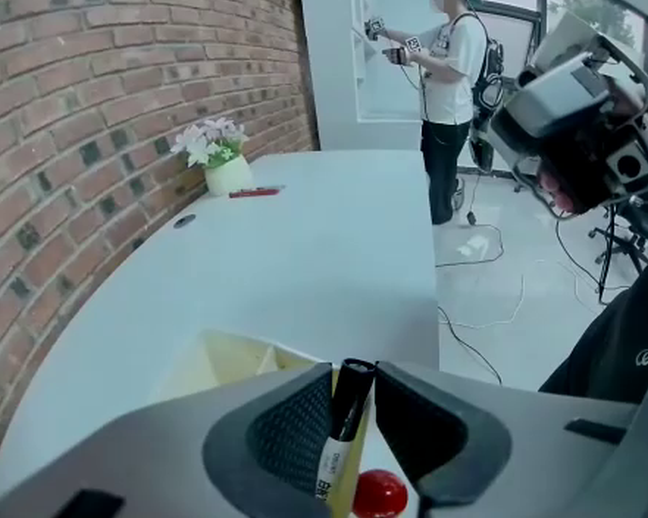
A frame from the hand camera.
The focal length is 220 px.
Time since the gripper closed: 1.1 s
### What's the length of the vector from the surface at 263,310 to the surface at 351,195? Use a full sentence.
The vector from the surface at 263,310 to the surface at 351,195 has a length of 11.6 inches.

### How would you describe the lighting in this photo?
The scene is brightly and fairly evenly lit.

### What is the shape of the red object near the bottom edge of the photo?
Round, like a ball

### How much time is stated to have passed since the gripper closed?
The stated time since the gripper closed is 1.1 s.

### The black pen at 340,445 or the person at 447,56: which one is farther away from the camera? Use a full sentence.
Ranking the black pen at 340,445 and the person at 447,56 by depth, the farther comes out as the person.

### How far away does the surface at 526,210 sit from the point where this was shot? Use a full sentence.
From the viewpoint of this photo, the surface at 526,210 is 58.2 inches away.

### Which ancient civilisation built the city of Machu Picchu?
Machu Picchu was built by the Inca civilisation.

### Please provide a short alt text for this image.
Gripper holding a marker over a white table

